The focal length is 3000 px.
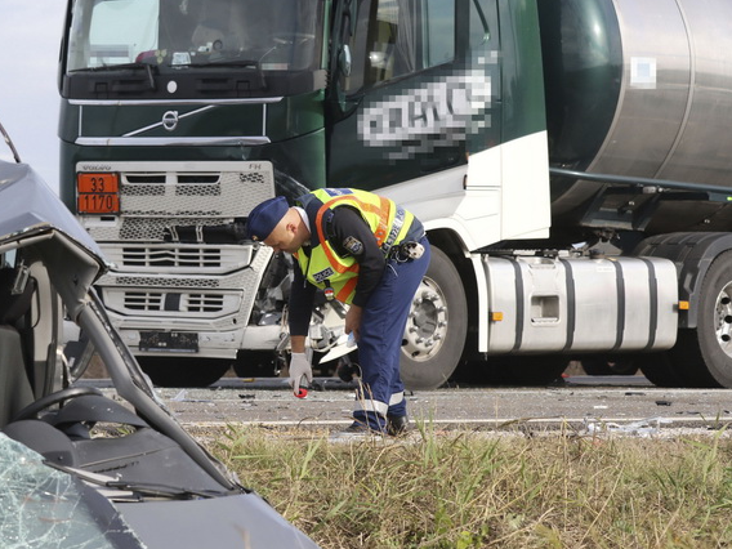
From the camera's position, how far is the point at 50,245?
7299 millimetres

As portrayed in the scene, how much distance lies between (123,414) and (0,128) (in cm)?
97

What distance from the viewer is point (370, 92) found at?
21.9 metres

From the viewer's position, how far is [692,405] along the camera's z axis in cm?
2122

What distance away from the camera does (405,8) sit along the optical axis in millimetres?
21966

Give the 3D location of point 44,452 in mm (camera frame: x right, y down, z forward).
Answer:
(-735, 408, 6852)

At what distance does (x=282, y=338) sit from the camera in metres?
21.9

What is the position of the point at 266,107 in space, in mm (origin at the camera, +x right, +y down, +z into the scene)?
(-729, -1218, 21882)

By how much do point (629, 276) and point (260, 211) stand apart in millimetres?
11665

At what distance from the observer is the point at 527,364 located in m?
29.0

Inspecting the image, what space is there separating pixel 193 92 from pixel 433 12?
1857 millimetres

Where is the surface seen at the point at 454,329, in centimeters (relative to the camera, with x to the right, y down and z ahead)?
(68, 42, 2302)

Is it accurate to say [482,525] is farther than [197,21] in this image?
No

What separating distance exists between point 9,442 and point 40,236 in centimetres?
47

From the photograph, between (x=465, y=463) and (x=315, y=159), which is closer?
(x=465, y=463)

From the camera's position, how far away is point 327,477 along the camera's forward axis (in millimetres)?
11127

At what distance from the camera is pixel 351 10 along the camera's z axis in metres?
21.6

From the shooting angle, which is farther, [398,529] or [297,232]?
[297,232]

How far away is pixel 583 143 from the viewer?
2449 cm

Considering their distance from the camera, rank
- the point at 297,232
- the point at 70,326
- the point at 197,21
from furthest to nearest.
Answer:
the point at 197,21 > the point at 297,232 > the point at 70,326

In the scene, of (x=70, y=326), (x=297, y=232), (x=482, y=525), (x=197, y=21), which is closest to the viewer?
(x=70, y=326)

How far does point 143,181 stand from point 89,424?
1454 centimetres

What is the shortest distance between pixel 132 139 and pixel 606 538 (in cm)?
1207
